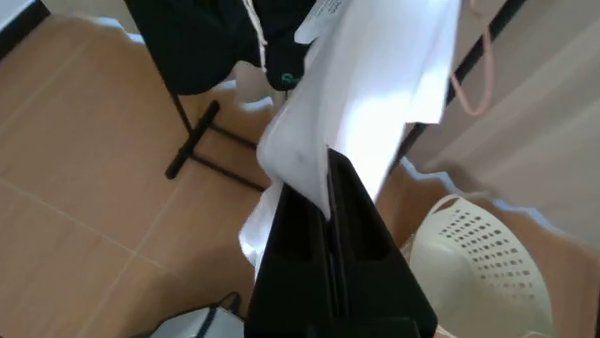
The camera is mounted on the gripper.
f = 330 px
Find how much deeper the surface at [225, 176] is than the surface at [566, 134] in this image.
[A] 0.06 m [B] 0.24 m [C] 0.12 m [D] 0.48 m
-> D
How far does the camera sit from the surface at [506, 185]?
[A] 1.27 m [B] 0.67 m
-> A
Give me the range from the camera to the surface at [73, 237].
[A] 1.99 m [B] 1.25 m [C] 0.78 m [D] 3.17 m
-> B
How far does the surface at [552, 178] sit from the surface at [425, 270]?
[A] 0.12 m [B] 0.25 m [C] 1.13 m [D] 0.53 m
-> D
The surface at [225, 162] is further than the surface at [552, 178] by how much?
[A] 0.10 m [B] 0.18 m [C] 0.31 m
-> C
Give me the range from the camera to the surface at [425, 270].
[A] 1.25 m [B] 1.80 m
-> A
